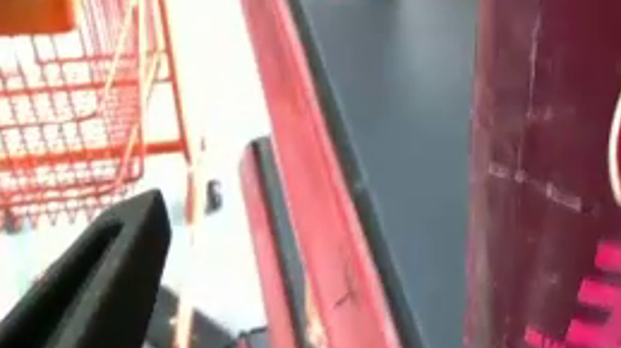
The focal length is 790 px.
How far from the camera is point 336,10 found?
17.78 inches

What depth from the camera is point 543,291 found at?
0.467ft

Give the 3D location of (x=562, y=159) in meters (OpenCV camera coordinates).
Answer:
(0.042, -0.002, 0.126)

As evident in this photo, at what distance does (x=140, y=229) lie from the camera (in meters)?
0.11

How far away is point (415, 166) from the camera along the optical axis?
35.2 centimetres

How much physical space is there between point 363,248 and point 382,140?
7.1cm

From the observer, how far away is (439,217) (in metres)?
0.33

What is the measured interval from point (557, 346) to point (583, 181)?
0.04 metres

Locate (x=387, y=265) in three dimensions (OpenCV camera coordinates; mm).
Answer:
(31, 37, 312)

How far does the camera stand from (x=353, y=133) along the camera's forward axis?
0.37 metres

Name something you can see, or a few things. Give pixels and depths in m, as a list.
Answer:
- shelf [401,174]: 0.349 m

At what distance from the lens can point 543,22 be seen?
11.7 centimetres

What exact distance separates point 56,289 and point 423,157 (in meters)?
0.27

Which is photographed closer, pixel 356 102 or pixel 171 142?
pixel 356 102

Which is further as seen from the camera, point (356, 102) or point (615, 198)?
point (356, 102)

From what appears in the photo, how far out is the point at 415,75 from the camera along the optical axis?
1.330 feet
